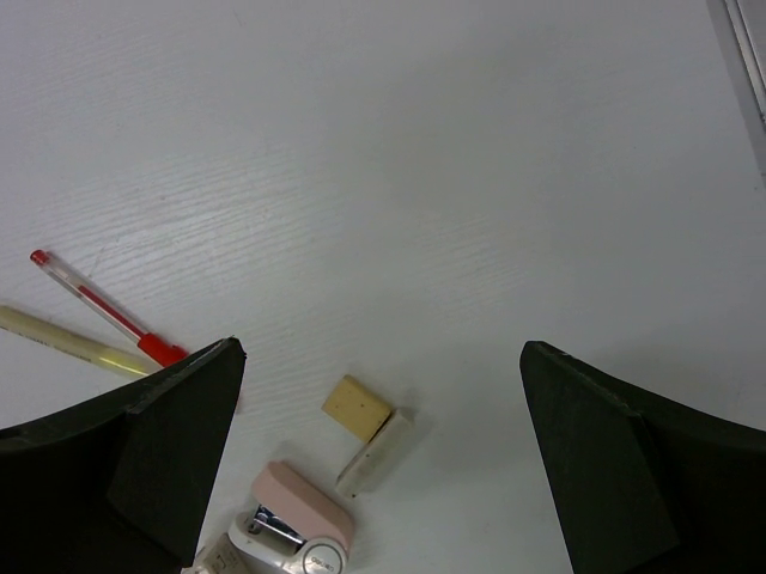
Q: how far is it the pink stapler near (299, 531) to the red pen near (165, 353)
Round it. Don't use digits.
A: five inches
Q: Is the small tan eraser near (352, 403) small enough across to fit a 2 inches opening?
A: yes
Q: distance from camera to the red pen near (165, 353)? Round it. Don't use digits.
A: ten inches
